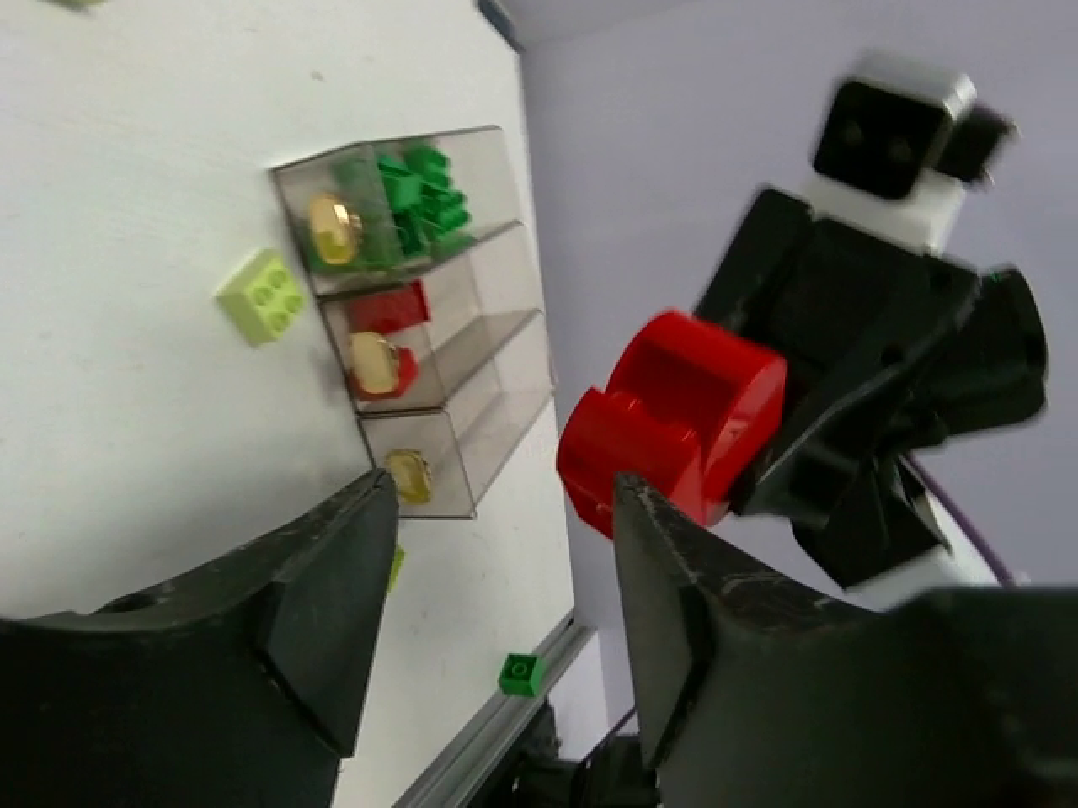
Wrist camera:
If the gripper picked up the dark green lego seen at column 519, row 675, would it bring it closer to the camera or farther from the camera to place it at the red lego seen at column 674, row 423?
Options: closer | farther
Answer: closer
On screen, relative to the dark green lego seen at column 519, row 675, is the red lego seen at column 674, row 423 up or down?
Options: down | up
Answer: up
Would you say the dark green lego seen at column 519, row 675 is wider than 0.06 m?
Options: No | Yes
Answer: No
